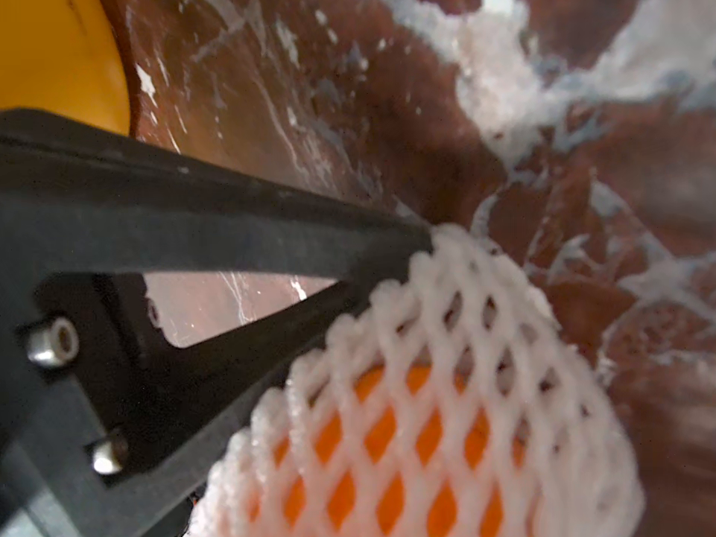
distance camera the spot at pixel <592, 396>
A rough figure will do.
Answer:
0.08 m
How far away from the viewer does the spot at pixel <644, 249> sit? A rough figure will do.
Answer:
0.07 m
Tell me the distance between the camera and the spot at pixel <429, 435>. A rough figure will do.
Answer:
0.08 m
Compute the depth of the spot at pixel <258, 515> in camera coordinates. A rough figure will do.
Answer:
0.07 m
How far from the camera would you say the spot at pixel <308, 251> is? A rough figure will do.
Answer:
0.09 m
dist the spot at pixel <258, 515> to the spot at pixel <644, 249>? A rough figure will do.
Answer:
0.07 m
